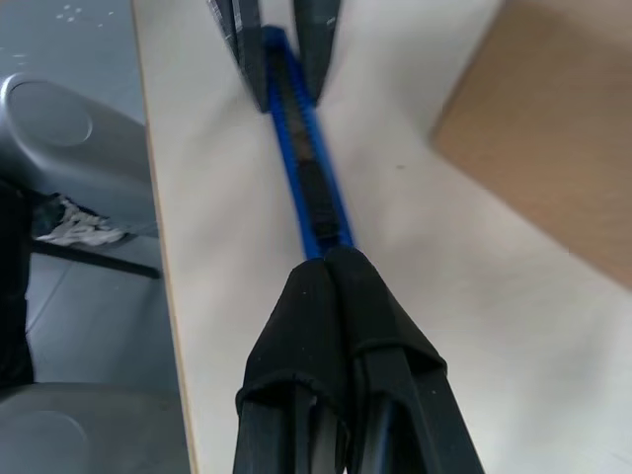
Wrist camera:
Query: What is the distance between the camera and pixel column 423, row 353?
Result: 6.1cm
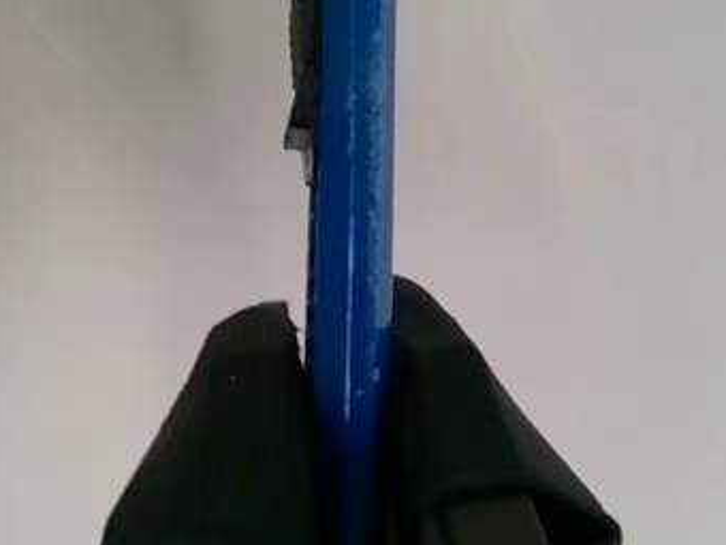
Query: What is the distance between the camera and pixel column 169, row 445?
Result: 6.7cm
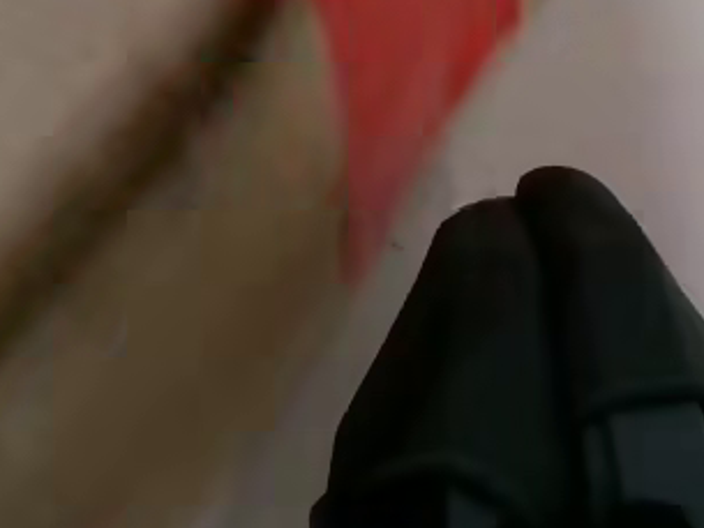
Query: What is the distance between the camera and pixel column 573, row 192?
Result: 7.9cm
